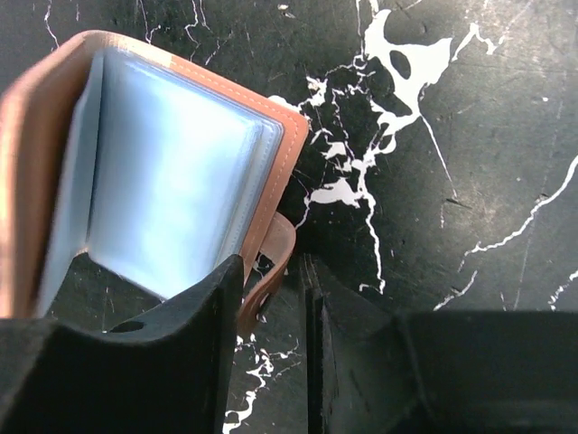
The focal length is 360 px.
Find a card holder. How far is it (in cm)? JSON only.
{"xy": [159, 176], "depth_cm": 14.3}
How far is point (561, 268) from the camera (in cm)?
12.5
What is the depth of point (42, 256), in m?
0.13
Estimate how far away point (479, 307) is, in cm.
14.0
